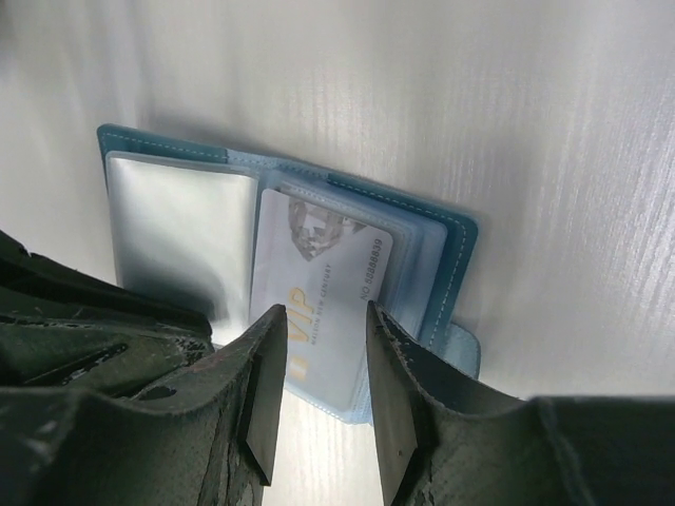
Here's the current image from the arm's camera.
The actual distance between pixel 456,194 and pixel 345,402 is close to 4 inches.
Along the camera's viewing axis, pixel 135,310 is 7 inches out.
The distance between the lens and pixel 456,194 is 5 inches.
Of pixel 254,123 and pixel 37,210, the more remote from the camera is pixel 37,210.
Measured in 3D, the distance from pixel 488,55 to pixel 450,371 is 4 inches.
